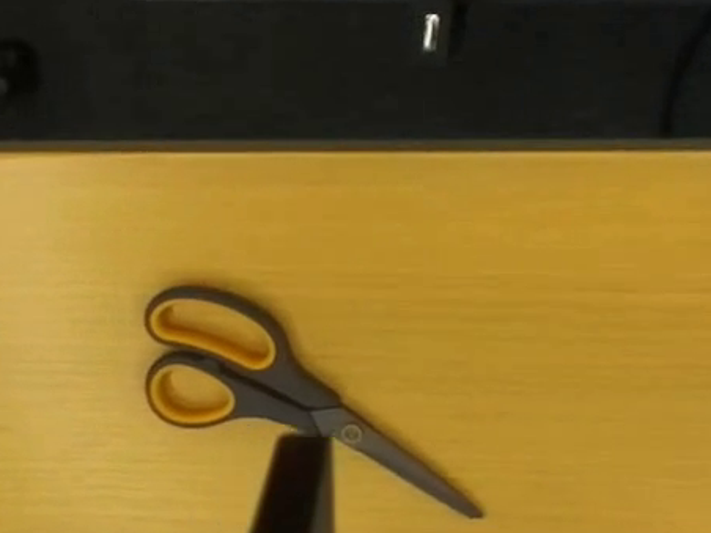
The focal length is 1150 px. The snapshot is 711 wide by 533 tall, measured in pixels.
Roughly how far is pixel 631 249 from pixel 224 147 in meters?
0.199

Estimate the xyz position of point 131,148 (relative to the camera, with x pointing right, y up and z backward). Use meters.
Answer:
(-0.106, 0.056, -0.563)

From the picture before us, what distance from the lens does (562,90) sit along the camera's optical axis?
1.393 metres

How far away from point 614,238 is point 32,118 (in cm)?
113.8

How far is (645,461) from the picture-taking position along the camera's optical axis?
0.567 meters

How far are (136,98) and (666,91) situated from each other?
65.9 cm

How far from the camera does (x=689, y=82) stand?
4.472 ft

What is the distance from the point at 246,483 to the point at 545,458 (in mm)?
157

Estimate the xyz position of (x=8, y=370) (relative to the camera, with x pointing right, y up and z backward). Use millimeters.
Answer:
(-179, -54, -608)

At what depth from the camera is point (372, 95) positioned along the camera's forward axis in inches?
56.56

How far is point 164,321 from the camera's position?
1.905 feet

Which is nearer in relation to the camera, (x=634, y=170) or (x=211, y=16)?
(x=634, y=170)

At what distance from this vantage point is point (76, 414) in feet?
2.003

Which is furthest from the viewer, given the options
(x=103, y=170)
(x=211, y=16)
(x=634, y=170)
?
(x=211, y=16)

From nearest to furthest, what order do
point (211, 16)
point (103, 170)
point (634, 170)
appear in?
point (634, 170)
point (103, 170)
point (211, 16)

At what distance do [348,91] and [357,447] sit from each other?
0.912 m

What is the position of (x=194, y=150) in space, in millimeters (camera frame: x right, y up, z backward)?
(-76, 55, -556)

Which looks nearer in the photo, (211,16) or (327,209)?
(327,209)

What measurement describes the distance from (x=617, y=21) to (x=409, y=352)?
0.901m

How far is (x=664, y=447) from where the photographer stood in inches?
22.17

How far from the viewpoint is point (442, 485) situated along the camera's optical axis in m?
0.585

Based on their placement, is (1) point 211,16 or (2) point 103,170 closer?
(2) point 103,170

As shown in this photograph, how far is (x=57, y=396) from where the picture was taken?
60.9 cm
